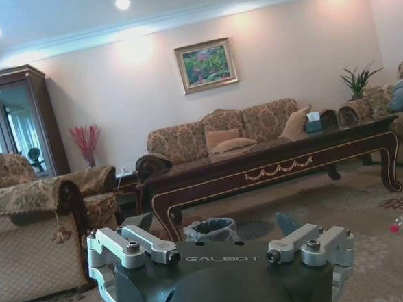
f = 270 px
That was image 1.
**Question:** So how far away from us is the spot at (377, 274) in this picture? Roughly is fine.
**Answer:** I'd estimate 1.0 m.

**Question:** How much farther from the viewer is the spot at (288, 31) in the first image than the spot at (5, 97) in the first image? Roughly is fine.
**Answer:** About 0.7 m.

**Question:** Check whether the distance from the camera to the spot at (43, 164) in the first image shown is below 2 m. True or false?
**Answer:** False.

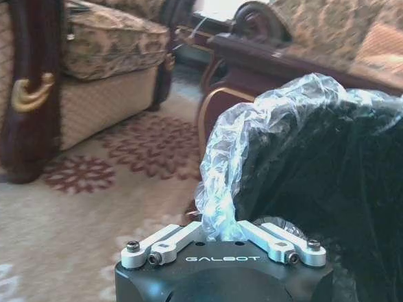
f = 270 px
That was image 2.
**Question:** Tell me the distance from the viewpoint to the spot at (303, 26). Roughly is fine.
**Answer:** 2.1 m or so.

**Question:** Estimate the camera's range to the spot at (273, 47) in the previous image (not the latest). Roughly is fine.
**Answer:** Depth: 3.9 m.

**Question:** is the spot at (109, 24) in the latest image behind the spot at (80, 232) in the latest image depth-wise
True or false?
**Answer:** True.

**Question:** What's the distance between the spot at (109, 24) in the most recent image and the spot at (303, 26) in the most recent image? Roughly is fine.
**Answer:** roughly 1.7 m

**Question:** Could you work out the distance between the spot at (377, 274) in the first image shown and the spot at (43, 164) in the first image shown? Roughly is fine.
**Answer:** I get 3.5 m.

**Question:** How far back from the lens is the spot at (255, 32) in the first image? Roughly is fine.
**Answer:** Around 3.9 m.

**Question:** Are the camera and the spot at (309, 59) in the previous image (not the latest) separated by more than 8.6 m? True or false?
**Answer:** False.

